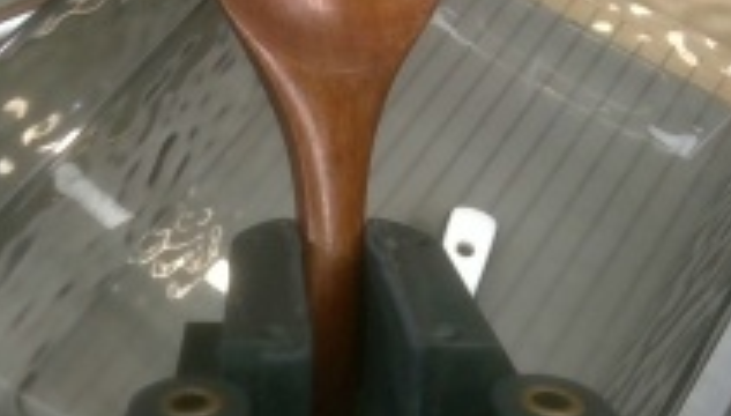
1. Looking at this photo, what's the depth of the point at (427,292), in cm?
8.3 centimetres
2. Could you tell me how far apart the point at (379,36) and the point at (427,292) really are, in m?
0.030 metres
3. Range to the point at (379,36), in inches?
3.5 inches
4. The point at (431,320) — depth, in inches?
3.0 inches
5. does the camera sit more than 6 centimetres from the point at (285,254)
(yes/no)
yes
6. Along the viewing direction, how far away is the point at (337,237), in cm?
9.2 centimetres
